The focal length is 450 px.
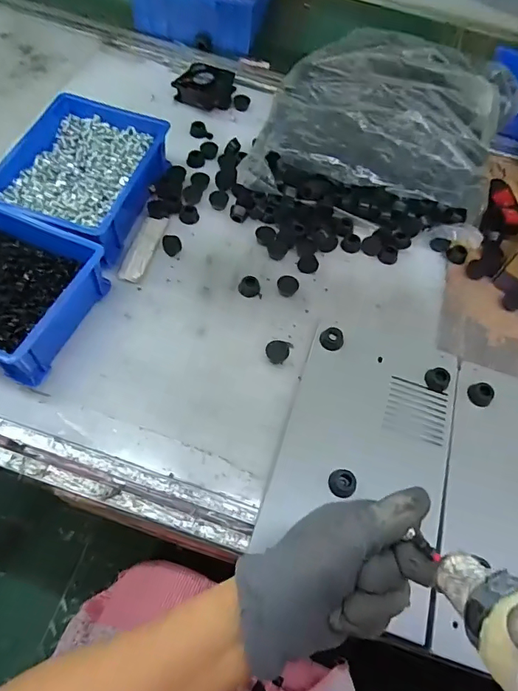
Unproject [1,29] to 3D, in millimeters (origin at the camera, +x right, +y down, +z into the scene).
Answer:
(-393, -483, 695)

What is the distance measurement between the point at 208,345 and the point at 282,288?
11.1 centimetres

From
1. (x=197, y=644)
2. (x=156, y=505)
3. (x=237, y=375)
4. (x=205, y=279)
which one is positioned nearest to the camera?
(x=197, y=644)

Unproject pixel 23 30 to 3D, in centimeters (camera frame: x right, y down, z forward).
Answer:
(-36.6, -48.9, 70.6)

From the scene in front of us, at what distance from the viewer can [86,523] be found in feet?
3.588

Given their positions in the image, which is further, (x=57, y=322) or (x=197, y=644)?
(x=57, y=322)

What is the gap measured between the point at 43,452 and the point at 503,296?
1.752 feet

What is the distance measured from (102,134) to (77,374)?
0.314 meters

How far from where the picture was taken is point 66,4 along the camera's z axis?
1.108m

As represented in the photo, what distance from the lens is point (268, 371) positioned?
47.9 centimetres

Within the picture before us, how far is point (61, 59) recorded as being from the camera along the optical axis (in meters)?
0.698

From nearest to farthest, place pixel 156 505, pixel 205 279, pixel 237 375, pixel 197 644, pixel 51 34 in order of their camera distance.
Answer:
pixel 197 644 < pixel 156 505 < pixel 237 375 < pixel 205 279 < pixel 51 34

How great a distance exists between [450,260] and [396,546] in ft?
1.301

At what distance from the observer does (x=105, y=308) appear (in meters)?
0.500

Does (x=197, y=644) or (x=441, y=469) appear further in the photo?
(x=441, y=469)

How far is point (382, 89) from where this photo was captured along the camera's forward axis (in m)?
0.593

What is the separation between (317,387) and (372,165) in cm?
29.8

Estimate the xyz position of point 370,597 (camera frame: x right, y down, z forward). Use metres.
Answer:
(0.066, 0.150, 0.271)

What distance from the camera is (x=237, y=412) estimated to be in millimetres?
456

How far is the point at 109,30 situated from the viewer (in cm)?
73.4

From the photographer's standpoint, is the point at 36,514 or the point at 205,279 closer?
the point at 205,279

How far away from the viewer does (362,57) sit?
2.074ft

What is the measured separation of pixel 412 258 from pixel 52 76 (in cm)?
60.1
